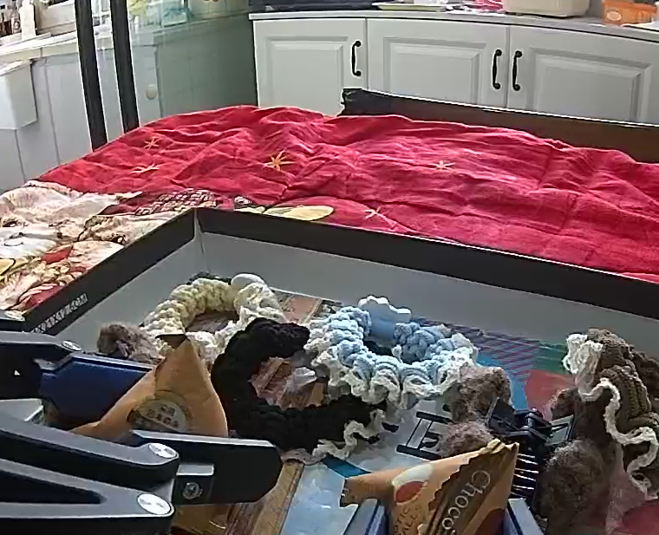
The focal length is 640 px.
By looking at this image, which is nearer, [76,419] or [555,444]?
[555,444]

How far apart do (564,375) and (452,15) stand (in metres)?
1.65

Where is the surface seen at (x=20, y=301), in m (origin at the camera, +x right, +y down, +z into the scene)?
(-0.186, 0.014, 0.356)

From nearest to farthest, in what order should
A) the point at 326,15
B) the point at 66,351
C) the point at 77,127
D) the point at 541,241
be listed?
the point at 66,351 → the point at 541,241 → the point at 326,15 → the point at 77,127

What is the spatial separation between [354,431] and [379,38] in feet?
5.92

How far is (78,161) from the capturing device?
0.59 m

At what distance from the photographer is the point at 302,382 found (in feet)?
0.72

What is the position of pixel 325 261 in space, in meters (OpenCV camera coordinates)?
(-0.002, -0.003, 0.306)

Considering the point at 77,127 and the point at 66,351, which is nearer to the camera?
the point at 66,351

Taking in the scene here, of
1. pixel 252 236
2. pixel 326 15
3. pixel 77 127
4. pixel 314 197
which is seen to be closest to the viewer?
pixel 252 236

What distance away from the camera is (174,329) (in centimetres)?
26.6

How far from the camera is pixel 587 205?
1.276ft

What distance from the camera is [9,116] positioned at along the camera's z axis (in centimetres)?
265.9

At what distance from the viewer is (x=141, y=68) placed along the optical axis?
199.6cm

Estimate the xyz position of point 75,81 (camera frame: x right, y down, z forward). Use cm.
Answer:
(-104.3, -77.0, 241.6)

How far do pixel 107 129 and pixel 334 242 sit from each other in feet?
5.95

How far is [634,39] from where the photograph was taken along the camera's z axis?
1.44 metres

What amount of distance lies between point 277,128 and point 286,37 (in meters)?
1.57

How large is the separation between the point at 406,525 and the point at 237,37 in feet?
7.62

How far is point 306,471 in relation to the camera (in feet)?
0.68

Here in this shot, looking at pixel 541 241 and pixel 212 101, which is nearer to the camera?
pixel 541 241

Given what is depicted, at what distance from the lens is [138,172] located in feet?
1.79

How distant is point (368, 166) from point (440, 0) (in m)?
1.55
